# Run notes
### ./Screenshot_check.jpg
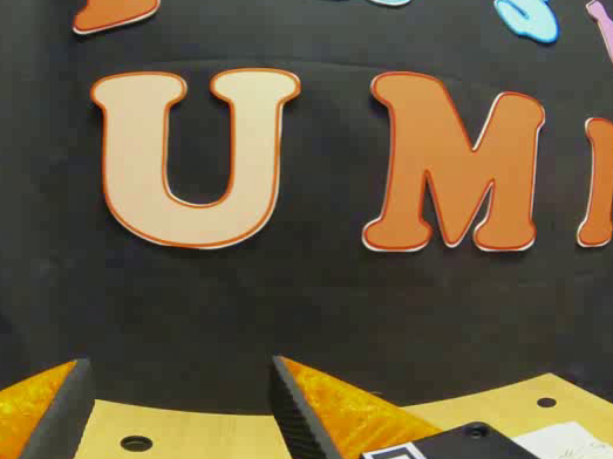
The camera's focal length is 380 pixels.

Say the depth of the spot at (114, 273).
about 515 mm
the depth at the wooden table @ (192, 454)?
about 495 mm
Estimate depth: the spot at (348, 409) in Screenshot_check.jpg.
about 111 mm
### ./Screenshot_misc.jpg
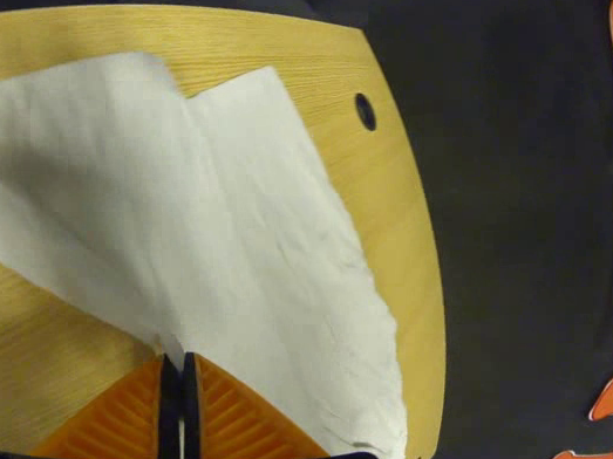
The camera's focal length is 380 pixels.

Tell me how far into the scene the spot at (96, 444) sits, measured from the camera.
about 68 mm
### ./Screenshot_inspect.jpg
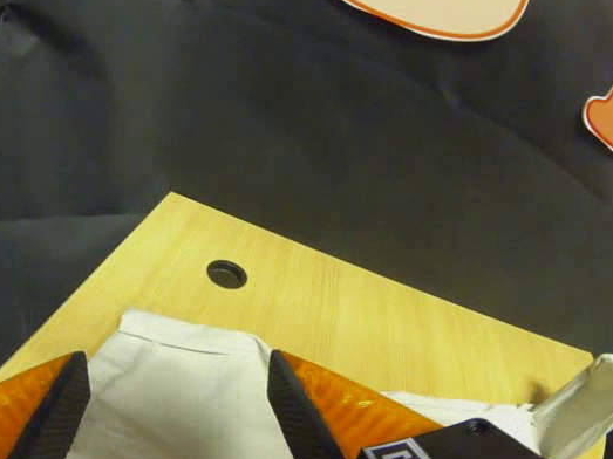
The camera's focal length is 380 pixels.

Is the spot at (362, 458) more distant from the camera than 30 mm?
yep
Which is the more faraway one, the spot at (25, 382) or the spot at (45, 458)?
the spot at (25, 382)
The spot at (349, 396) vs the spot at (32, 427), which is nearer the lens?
the spot at (32, 427)
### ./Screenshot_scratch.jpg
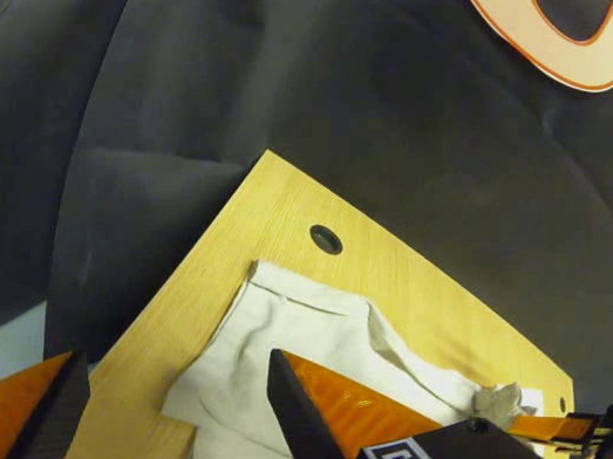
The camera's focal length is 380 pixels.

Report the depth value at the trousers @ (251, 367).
about 255 mm
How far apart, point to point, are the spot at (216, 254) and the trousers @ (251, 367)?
about 120 mm
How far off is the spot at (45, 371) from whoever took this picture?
about 102 mm
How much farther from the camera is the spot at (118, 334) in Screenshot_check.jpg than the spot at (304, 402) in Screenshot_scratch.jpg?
414 mm
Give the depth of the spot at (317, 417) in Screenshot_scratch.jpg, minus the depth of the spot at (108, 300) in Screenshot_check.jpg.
-412 mm
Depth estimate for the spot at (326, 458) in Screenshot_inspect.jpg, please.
about 88 mm
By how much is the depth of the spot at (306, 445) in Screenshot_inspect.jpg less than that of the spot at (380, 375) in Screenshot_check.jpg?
524 mm
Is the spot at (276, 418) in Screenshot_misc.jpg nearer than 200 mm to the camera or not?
yep
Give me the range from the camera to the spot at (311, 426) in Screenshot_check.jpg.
about 101 mm
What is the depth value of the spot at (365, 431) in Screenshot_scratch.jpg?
about 98 mm
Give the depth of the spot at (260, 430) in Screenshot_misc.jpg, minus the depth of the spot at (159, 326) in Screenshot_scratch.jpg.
-151 mm
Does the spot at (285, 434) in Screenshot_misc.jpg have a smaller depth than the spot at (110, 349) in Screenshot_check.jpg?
yep
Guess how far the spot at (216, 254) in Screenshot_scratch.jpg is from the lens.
about 323 mm
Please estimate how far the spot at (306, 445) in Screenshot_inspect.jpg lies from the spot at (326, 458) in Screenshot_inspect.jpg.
about 20 mm
